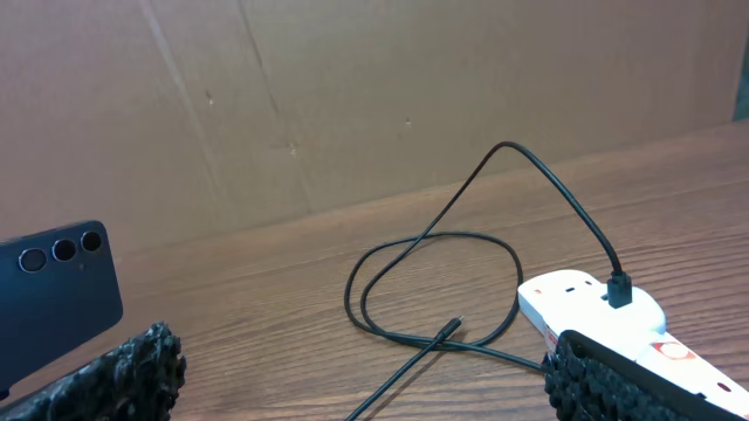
**Question:** Forward gap along the gripper's pointing direction between gripper tips and the phone at (61,299)? [cm]
**Answer:** Approx. 11.2 centimetres

**Question:** How far sideways must you move the gripper to be aligned with the phone at (61,299)? [cm]
**Answer:** 18.9 centimetres left

